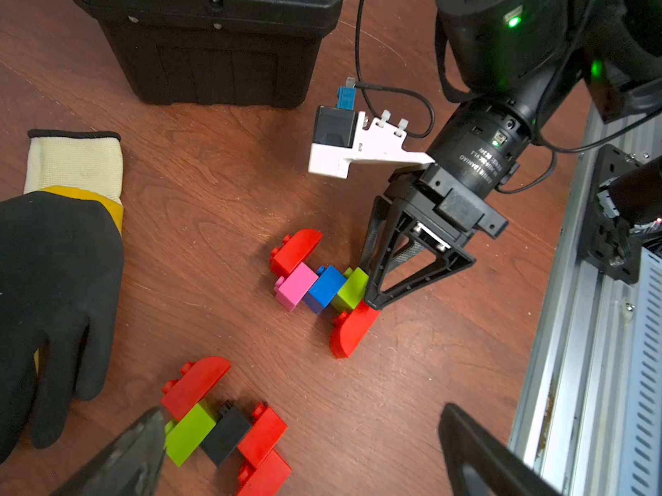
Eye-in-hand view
1. Of the surface at [378, 283] and the surface at [537, 376], which one is farther from the camera?
the surface at [537, 376]
2. The surface at [105, 18] — depth? A rough figure will do.
201 millimetres
3. What is the distance between the camera and the surface at [55, 406]? A rough figure will do.
166 millimetres
4. What is the depth value of the surface at [250, 369]? A rough figure will do.
228 millimetres
5. Find the depth of the surface at [62, 101]. A rough figure will do.
262 millimetres
6. I'd like the distance from the camera to the surface at [60, 131]. A rough figure will do.
233 millimetres
